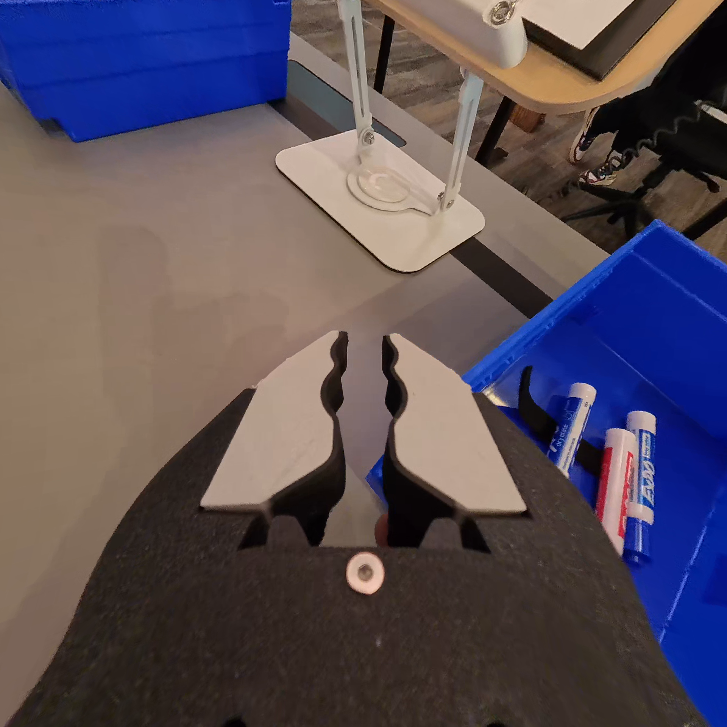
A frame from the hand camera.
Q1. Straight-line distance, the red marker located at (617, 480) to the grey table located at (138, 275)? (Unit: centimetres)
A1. 40.8 cm

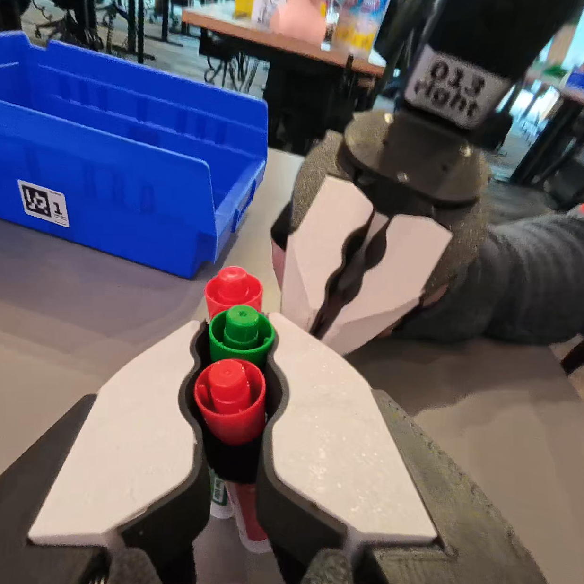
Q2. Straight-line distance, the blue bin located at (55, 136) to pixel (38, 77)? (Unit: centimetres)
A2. 25.2 cm

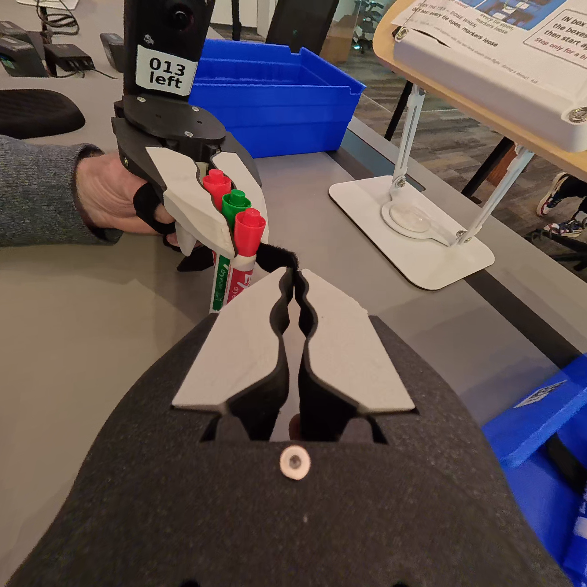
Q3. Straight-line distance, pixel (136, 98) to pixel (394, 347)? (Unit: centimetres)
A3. 23.9 cm

